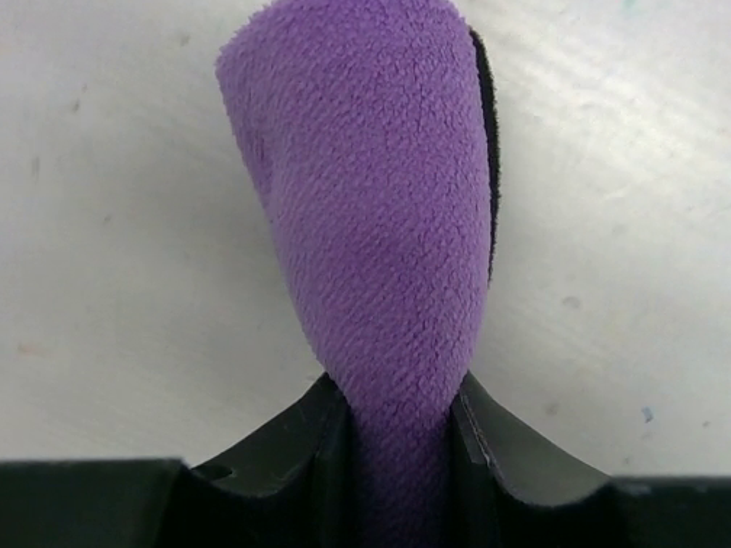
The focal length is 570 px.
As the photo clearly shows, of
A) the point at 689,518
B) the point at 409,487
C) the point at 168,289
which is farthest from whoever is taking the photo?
the point at 168,289

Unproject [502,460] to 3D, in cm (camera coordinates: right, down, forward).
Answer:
(1.9, 2.6, 7.8)

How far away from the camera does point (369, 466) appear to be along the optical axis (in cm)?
10.6

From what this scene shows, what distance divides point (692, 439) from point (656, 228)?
7.2 centimetres

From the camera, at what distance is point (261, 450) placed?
84mm

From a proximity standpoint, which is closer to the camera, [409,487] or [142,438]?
[409,487]

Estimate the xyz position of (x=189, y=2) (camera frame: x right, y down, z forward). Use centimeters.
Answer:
(-4.6, -7.1, 15.5)

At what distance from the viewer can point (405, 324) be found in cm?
10.4

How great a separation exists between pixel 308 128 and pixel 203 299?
0.088 metres

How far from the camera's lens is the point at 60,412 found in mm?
190

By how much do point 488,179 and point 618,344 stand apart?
3.47 inches

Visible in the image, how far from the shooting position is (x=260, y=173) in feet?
0.386

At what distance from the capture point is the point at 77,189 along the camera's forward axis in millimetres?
170

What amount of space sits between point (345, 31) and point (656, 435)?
0.154m

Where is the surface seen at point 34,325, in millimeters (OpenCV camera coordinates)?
(-102, 16, 182)

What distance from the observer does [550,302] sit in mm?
166

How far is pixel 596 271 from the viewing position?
0.163m

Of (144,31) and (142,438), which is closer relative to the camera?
(144,31)

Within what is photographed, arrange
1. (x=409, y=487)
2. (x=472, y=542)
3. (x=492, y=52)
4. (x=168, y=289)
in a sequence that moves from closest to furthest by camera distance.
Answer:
(x=472, y=542) < (x=409, y=487) < (x=492, y=52) < (x=168, y=289)

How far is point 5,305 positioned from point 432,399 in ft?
0.476

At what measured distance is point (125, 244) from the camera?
0.567 ft

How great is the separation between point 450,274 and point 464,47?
0.139ft
